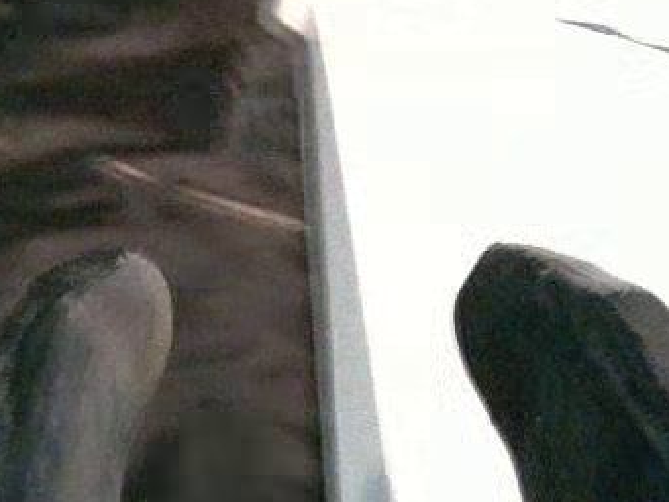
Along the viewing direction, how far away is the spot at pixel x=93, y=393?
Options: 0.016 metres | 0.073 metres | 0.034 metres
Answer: 0.073 metres
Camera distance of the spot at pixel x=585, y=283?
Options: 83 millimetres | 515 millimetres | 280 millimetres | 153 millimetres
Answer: 83 millimetres
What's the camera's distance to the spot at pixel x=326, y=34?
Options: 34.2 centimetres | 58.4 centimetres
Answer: 34.2 centimetres
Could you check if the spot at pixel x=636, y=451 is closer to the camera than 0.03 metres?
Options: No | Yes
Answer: No
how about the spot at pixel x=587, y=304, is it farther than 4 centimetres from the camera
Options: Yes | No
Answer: Yes
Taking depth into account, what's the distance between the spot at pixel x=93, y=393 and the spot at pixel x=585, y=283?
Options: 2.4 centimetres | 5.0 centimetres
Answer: 5.0 centimetres
